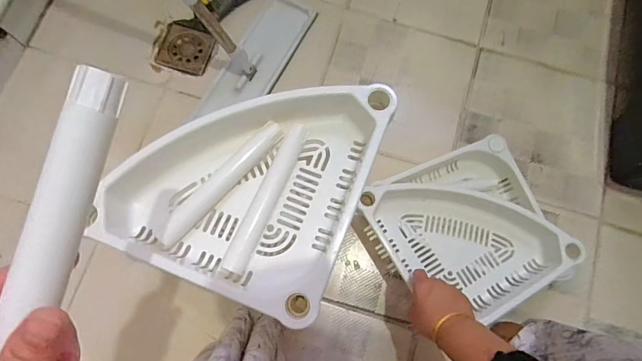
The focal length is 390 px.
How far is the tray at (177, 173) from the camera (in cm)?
44.3
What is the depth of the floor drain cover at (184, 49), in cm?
81.4
